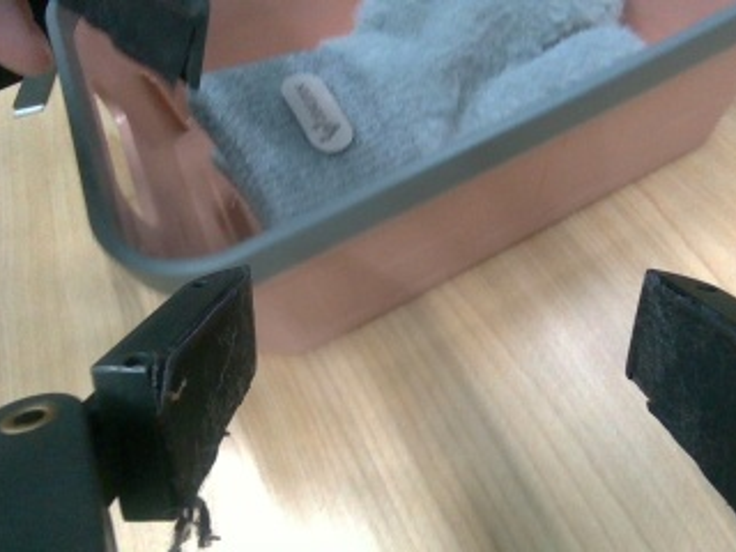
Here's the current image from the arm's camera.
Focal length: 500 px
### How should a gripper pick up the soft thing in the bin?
Gently pinch a fold and lift.

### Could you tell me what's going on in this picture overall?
A pinkish bin with a grey rim sits on a light wood-grain surface, holding something soft, grey and fluffy. Black gripper fingers reach in from the lower left and right edges, with nothing held between them. Another dark object and a bit of what looks like skin show at the upper left.

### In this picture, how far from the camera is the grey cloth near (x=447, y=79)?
0.207 m

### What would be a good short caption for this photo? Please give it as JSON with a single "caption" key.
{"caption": "A gripper's view of a soft grey item in a pink bin"}

